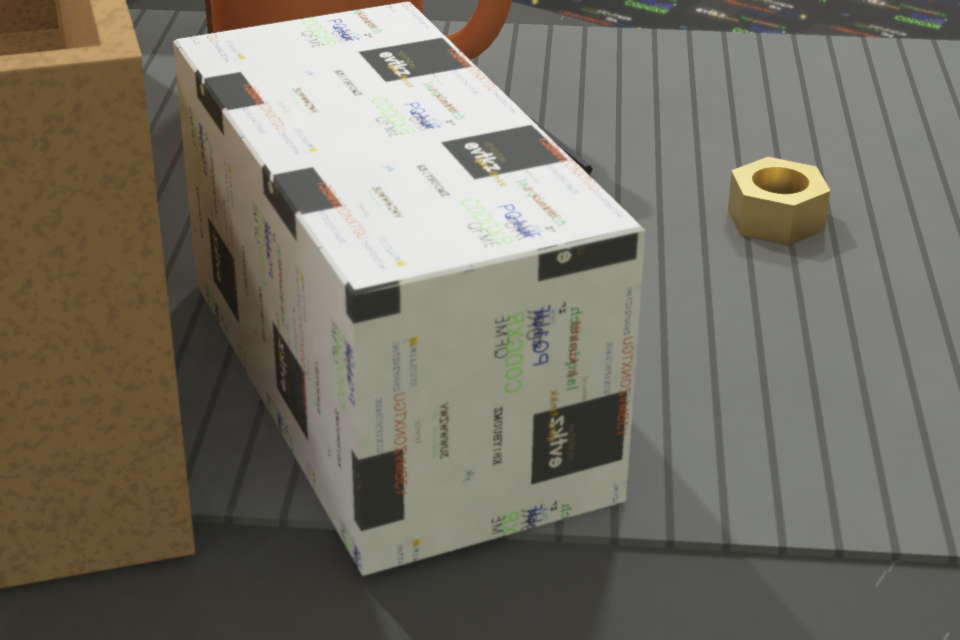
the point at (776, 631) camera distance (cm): 36.3
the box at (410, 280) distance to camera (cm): 33.7
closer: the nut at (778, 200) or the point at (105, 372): point at (105, 372)
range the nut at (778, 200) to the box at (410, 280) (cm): 18.3
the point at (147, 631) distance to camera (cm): 36.1
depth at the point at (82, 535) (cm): 36.7
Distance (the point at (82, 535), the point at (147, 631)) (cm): 2.6
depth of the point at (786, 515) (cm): 39.2
